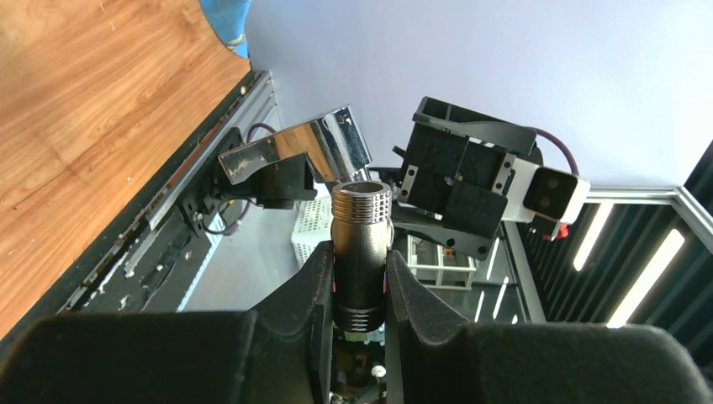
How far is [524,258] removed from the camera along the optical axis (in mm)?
4717

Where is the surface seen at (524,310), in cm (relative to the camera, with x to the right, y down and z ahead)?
(195.0, 126.1, 436.6)

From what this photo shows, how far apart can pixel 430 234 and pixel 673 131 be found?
0.769m

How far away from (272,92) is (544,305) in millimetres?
4567

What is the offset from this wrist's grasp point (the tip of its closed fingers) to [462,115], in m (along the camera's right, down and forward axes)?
(0.087, -0.097, 0.165)

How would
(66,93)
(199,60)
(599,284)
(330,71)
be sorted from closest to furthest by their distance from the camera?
(66,93) < (199,60) < (330,71) < (599,284)

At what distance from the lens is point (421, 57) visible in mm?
705

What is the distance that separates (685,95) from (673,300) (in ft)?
8.195

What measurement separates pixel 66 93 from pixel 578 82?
79.6 cm

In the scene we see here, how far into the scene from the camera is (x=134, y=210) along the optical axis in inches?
15.22

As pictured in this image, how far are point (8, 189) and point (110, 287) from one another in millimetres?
133

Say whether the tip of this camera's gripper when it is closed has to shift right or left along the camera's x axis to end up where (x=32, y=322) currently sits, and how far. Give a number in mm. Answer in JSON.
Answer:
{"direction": "left", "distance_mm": 30}

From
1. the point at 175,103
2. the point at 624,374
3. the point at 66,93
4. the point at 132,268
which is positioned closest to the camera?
the point at 624,374

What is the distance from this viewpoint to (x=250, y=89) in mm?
687

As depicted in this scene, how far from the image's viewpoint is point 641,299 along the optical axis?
271.4 cm

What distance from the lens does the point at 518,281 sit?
4.557m

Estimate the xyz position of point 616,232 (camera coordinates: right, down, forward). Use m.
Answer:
(2.206, 0.234, 3.122)

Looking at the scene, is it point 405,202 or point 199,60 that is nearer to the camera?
point 405,202

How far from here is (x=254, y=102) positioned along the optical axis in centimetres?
68.5

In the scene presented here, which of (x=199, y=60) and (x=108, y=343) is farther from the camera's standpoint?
(x=199, y=60)

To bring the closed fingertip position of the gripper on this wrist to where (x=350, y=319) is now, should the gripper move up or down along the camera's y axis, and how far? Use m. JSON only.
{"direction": "down", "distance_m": 0.020}

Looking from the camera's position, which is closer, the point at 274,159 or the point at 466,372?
the point at 466,372

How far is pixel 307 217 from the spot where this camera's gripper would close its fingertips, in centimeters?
83.6

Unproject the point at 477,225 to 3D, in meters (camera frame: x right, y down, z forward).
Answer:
(0.103, 0.018, 0.326)

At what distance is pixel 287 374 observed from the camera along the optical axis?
5.9 centimetres

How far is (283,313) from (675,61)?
2.881ft

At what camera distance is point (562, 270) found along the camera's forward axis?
399.7 centimetres
